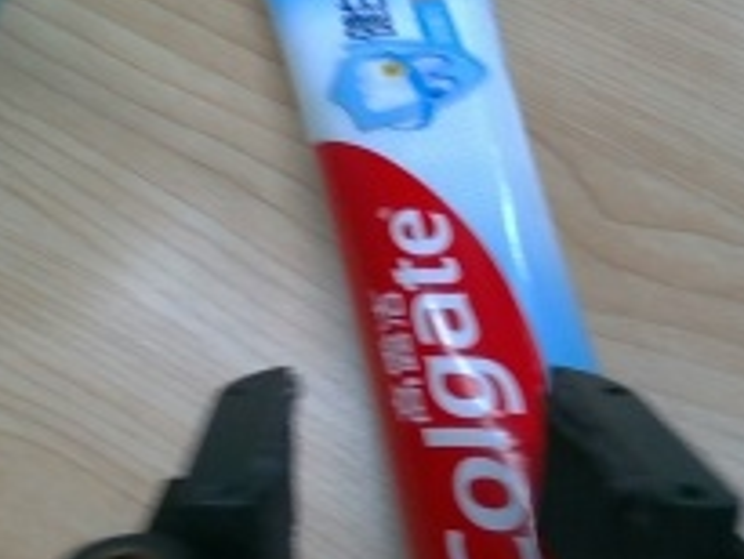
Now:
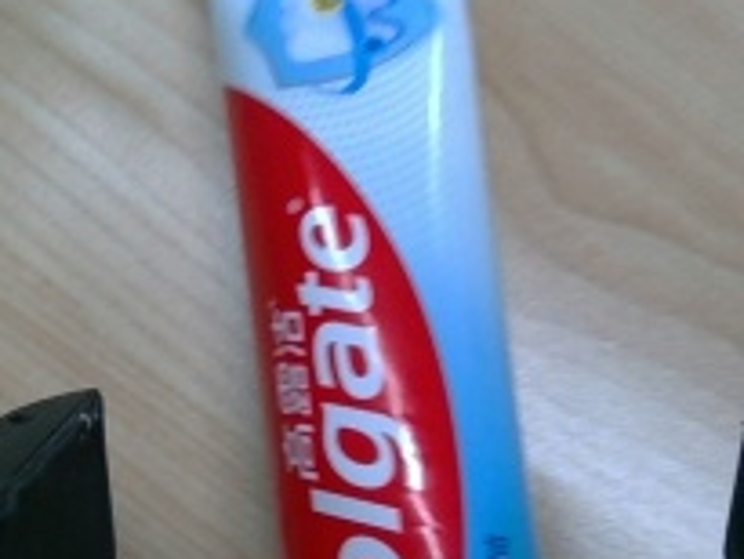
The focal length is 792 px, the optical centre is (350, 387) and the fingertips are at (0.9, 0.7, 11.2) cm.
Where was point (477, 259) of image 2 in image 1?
[543, 240]
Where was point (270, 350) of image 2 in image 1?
[374, 328]
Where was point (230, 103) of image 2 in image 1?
[320, 153]
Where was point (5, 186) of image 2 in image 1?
[134, 254]
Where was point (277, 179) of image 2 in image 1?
[366, 196]
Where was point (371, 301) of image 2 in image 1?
[459, 274]
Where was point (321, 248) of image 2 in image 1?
[410, 240]
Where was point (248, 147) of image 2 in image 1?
[338, 178]
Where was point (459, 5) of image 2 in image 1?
[500, 65]
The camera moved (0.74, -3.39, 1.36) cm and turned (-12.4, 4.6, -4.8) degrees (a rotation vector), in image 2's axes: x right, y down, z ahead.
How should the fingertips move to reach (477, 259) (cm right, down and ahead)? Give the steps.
Same point in image 1: (543, 240)
Lens distortion: small
Corrected for the turn = (543, 240) rotated by (12.4, -4.6, 4.8) degrees = (506, 72)
Parallax in y = 72 − 259 = -187 px
Pixels from centre = 72 − 387 = -315 px
Depth = (focal length × move down − pixels from centre × move ahead) ÷ parallax = (792 × (-3.39) − (-315) × 1.36) ÷ (-187) = (-2684.88 − (-428.4)) ÷ (-187) = -2256.48 ÷ (-187) = 12.1 cm
Right of the camera = (x − centre x) × depth ÷ focal length = (477 − 350) × 12.1 ÷ 792 = 1.9 cm
Down from the camera = (y − centre y) × depth ÷ focal length = (259 − 387) × 12.1 ÷ 792 = -2.0 cm
From the fingertips = (right, down, depth) − fingertips = (1.9, -2.0, 12.1) − (0.9, 0.7, 11.2) = (1.0, -2.7, 0.9) cm
Would the fingertips close on that exact spot? no
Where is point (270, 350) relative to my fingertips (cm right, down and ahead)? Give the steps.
Same point in image 1: (374, 328)
Lens distortion: small
Corrected for the turn = (374, 328) rotated by (12.4, -4.6, 4.8) degrees = (322, 150)
Parallax in y = 150 − 350 = -200 px
Pixels from centre = 150 − 387 = -237 px
Depth = (focal length × move down − pixels from centre × move ahead) ÷ parallax = (792 × (-3.39) − (-237) × 1.36) ÷ (-200) = (-2684.88 − (-322.32)) ÷ (-200) = -2362.56 ÷ (-200) = 11.8 cm
Right of the camera = (x − centre x) × depth ÷ focal length = (270 − 350) × 11.8 ÷ 792 = -1.2 cm
Down from the camera = (y − centre y) × depth ÷ focal length = (350 − 387) × 11.8 ÷ 792 = -0.6 cm
From the fingertips = (right, down, depth) − fingertips = (-1.2, -0.6, 11.8) − (0.9, 0.7, 11.2) = (-2.1, -1.3, 0.6) cm
Would the fingertips close on that exact spot? maybe
